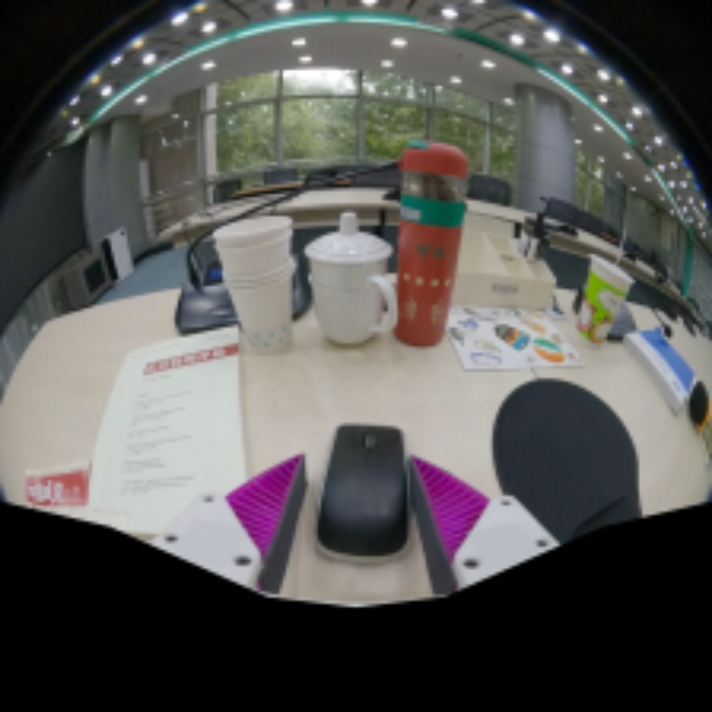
Q: So how far away from us is the surface at <363, 185> in this picture?
(a) 209.5 cm
(b) 391.4 cm
(c) 731.0 cm
(d) 112.2 cm
A: a
Q: How distant is the surface at <274, 141> from the surface at <363, 185>?
(a) 297.0 cm
(b) 417.5 cm
(c) 586.9 cm
(d) 825.0 cm
A: a
Q: Please determine how far apart the surface at <386, 398> and the surface at <430, 383> are.
(a) 15.3 cm
(b) 8.9 cm
(c) 5.1 cm
A: c
